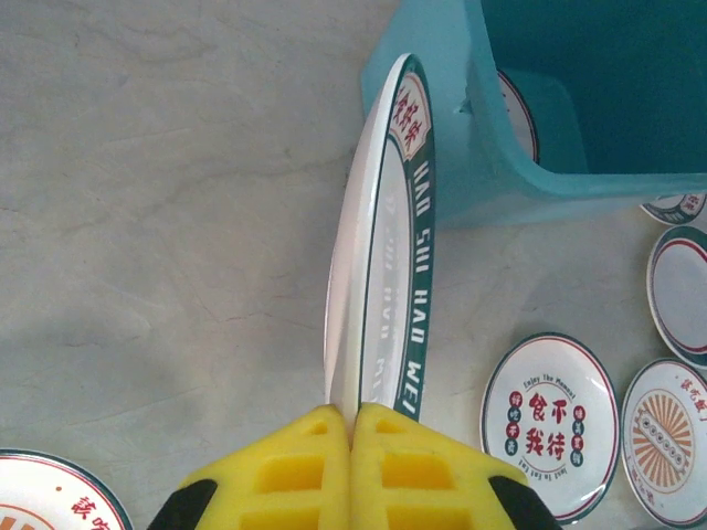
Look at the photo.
What's the z-distance of the bin at x=519, y=188 from the camera? Report lengths in centimetres.

24.2

Identify the one closer to the camera: point x=242, y=431 or point x=679, y=109.

point x=242, y=431

camera to point x=414, y=165 distance pls
Report lengths in centimetres.

18.3

Need to know the nearer one: point x=362, y=257 or point x=158, y=326.

point x=362, y=257

If I'm looking through this camera, how far away is point x=211, y=495? Report lengths in centimetres.

5.9

Tell me the distance from the camera to point x=92, y=446. Report lengths in centimetres.

29.3

How far apart, point to point, are point x=92, y=446 and the bin at x=519, y=188? Report lengths in centimetres.

32.2

